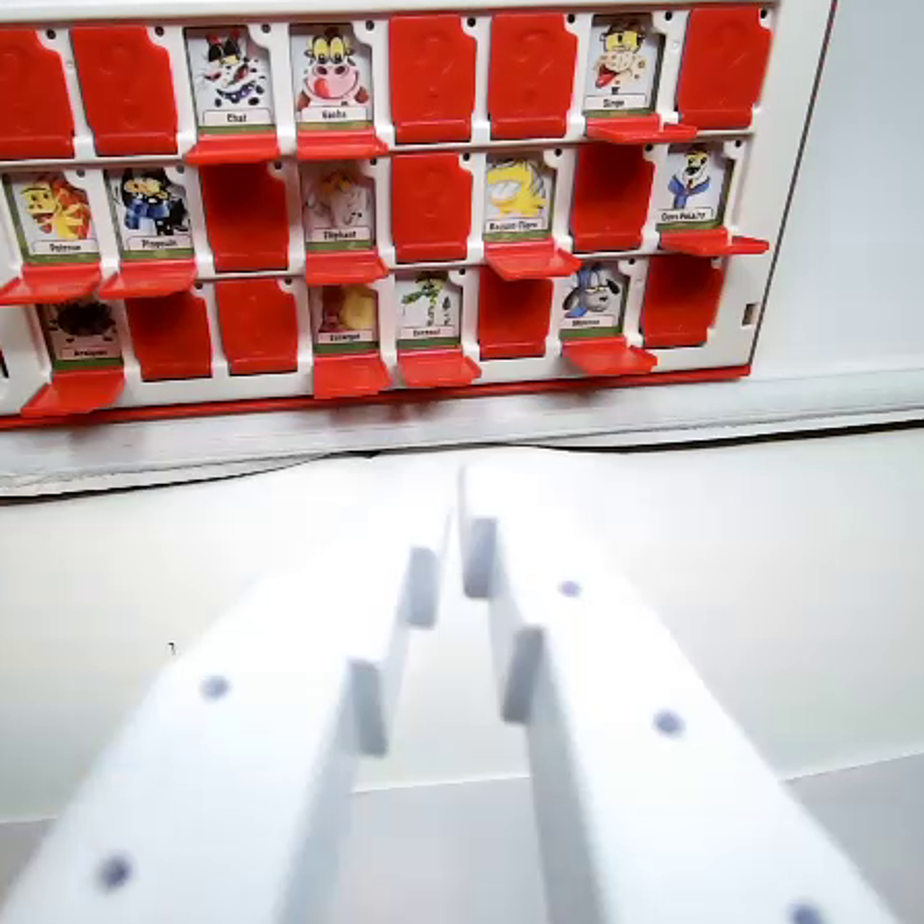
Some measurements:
The real-world width of the sixth card @ x=528, y=73 is close to 1.1 inches.
The photo places the sixth card @ x=528, y=73 at a depth of 9.0 inches.
The camera's distance to the picture card @ x=621, y=67 comes out to 9.4 inches.
distance from the picture card @ x=621, y=67 to the sixth card @ x=528, y=73 is roughly 1.4 inches
